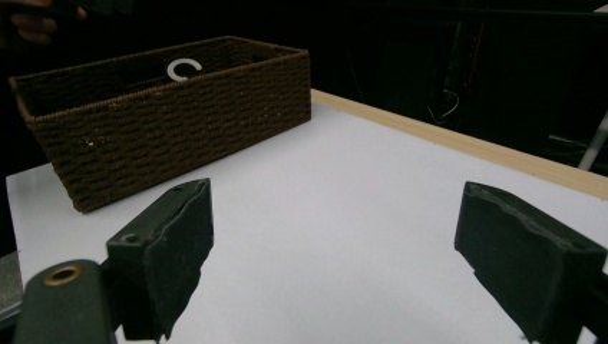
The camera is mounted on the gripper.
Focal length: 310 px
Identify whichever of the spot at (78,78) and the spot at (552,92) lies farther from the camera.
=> the spot at (552,92)
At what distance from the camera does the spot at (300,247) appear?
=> 318 millimeters, roughly.
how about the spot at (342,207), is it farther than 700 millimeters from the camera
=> No.
